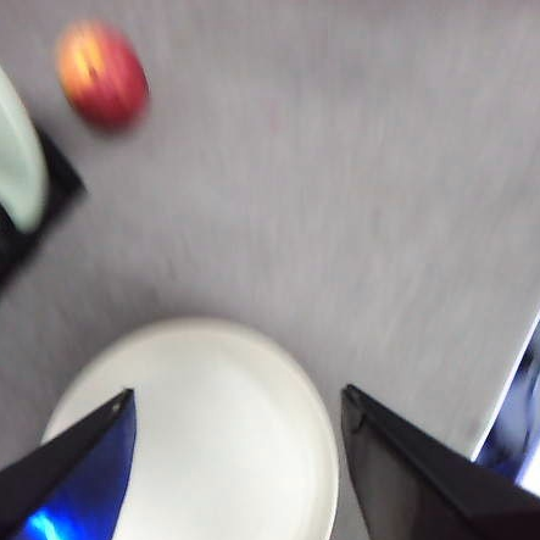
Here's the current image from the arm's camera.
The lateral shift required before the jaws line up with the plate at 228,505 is 0.7 cm left.
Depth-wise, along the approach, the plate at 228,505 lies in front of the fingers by 17.9 cm.
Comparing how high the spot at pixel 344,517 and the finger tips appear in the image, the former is lower.
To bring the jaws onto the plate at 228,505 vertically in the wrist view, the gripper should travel 18.7 cm down.
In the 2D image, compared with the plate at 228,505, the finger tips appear higher.
